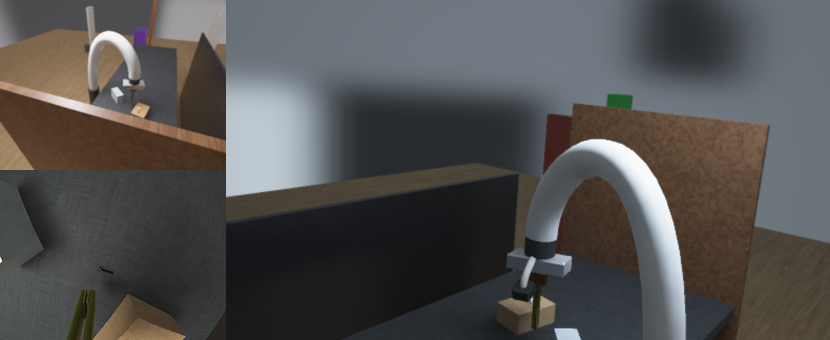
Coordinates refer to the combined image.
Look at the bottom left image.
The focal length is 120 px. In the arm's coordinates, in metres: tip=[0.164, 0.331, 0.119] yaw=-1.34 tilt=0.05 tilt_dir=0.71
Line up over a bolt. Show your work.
Bolt: pixel (105, 270)
Spot straight below the gripper: (91, 283)
Gap right in the picture ~ 0.016 m
Gap up in the picture ~ 0.016 m
Picture right, in the arm's axes = (cos(yaw), sin(yaw)) = (cos(-1.34), sin(-1.34)) = (0.229, -0.973)
Picture up, in the arm's axes = (-sin(yaw), cos(yaw)) = (0.973, 0.229)
Move = gap right * picture right + gap up * picture up = 0.016 * (0.229, -0.973) + 0.016 * (0.973, 0.229) = (0.019, -0.012) m
Target = tip + move = (0.164, 0.331) + (0.019, -0.012) = (0.183, 0.319) m
Distance to move = sqrt(0.019**2 + (-0.012)**2) = 0.022 m
Lined up before moving (within 0.02 m)? 0.022 >= 0.02, so no
